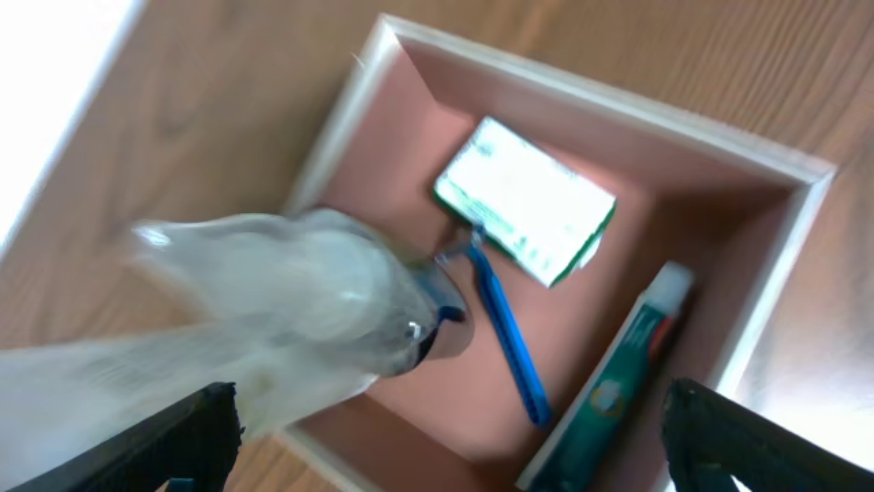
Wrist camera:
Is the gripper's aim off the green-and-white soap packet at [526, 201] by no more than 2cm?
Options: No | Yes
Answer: No
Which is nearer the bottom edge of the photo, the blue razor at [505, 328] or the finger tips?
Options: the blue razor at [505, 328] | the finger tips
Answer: the finger tips
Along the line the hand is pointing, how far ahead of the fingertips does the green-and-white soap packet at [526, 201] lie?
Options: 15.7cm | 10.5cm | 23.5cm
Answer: 15.7cm
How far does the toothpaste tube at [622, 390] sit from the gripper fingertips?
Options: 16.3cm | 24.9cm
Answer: 16.3cm
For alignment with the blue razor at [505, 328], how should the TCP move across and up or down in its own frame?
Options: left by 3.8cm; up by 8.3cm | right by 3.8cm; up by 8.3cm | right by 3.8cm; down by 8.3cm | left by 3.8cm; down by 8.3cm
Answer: right by 3.8cm; down by 8.3cm
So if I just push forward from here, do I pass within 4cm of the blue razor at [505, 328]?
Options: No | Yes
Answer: No
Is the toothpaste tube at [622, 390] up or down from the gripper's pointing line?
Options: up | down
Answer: down
